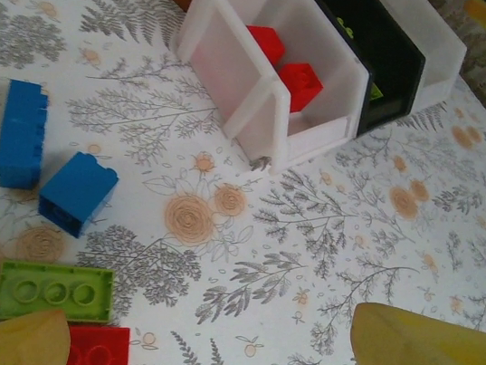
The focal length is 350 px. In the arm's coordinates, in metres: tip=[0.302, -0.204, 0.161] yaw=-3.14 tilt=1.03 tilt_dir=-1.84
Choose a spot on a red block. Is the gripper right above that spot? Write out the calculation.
Red block: at (96, 359)
Where the gripper would land: (119, 362)
Offset right in the picture ≈ -0.013 m
Offset up in the picture ≈ 0.002 m
Picture right, in the arm's axes = (cos(yaw), sin(yaw)) = (cos(-3.14), sin(-3.14)) = (-1.000, -0.002)
Picture up, in the arm's axes = (-sin(yaw), cos(yaw)) = (0.002, -1.000)
Move = offset right · picture right + offset up · picture up = -0.013 · (-1.000, -0.002) + 0.002 · (0.002, -1.000) = (0.013, -0.002) m
Target = tip + move = (0.302, -0.204) + (0.013, -0.002) = (0.315, -0.206) m
Distance to move = √(0.013² + (-0.002)²) = 0.013 m
Lined up (within 0.02 m)? 0.013 < 0.02, so yes
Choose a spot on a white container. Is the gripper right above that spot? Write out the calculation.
White container: at (223, 63)
Where the gripper would land: (119, 362)
Offset right in the picture ≈ 0.055 m
Offset up in the picture ≈ 0.229 m
Picture right, in the arm's axes = (cos(yaw), sin(yaw)) = (cos(-3.14), sin(-3.14)) = (-1.000, -0.002)
Picture up, in the arm's axes = (-sin(yaw), cos(yaw)) = (0.002, -1.000)
Move = offset right · picture right + offset up · picture up = 0.055 · (-1.000, -0.002) + 0.229 · (0.002, -1.000) = (-0.055, -0.229) m
Target = tip + move = (0.302, -0.204) + (-0.055, -0.229) = (0.247, -0.433) m
Distance to move = √((-0.055)² + (-0.229)²) = 0.236 m
Lined up (within 0.02 m)? 0.236 ≥ 0.02, so no
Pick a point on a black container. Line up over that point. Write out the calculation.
Black container: at (381, 53)
Where the gripper would land: (119, 362)
Offset right in the picture ≈ 0.261 m
Offset up in the picture ≈ 0.330 m
Picture right, in the arm's axes = (cos(yaw), sin(yaw)) = (cos(-3.14), sin(-3.14)) = (-1.000, -0.002)
Picture up, in the arm's axes = (-sin(yaw), cos(yaw)) = (0.002, -1.000)
Move = offset right · picture right + offset up · picture up = 0.261 · (-1.000, -0.002) + 0.330 · (0.002, -1.000) = (-0.260, -0.331) m
Target = tip + move = (0.302, -0.204) + (-0.260, -0.331) = (0.042, -0.535) m
Distance to move = √((-0.260)² + (-0.331)²) = 0.421 m
Lined up already (within 0.02 m)? 0.421 ≥ 0.02, so no
